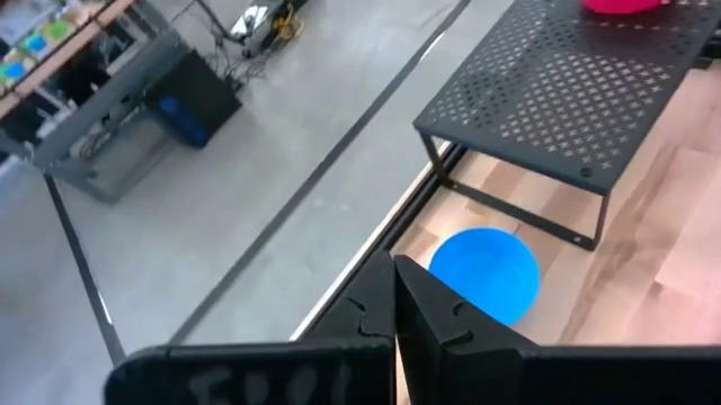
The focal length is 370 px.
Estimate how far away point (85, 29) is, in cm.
204.9
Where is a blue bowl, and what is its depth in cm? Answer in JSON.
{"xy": [484, 264], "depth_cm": 44.6}
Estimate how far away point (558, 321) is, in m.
0.386
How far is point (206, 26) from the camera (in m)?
3.136
